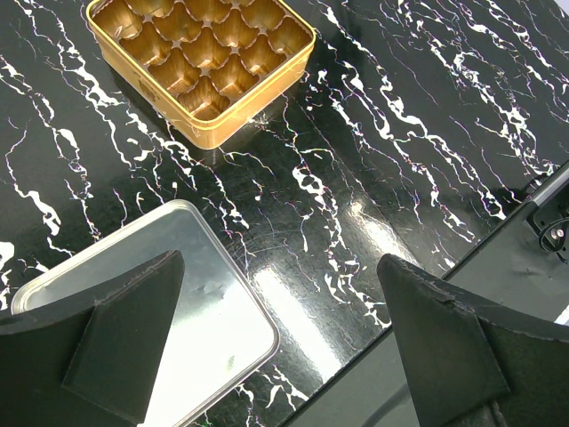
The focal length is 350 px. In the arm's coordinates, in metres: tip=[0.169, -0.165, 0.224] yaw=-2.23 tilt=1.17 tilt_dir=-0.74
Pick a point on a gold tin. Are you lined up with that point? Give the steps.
Gold tin: pixel (210, 61)
Going straight down, the gripper lands at: (243, 296)
Offset right in the image ≈ -0.052 m
Offset up in the image ≈ 0.260 m
Image right, in the arm's axes = (cos(yaw), sin(yaw)) = (cos(-2.23), sin(-2.23)) = (-0.612, -0.790)
Image up, in the arm's axes = (-sin(yaw), cos(yaw)) = (0.790, -0.612)
Move = offset right * image right + offset up * image up = -0.052 * (-0.612, -0.790) + 0.260 * (0.790, -0.612) = (0.237, -0.118) m
Goal = tip + move = (0.169, -0.165) + (0.237, -0.118) = (0.406, -0.283) m
Length of the move = sqrt(0.237^2 + (-0.118)^2) = 0.265 m
Lined up (within 0.02 m)? 0.265 >= 0.02, so no
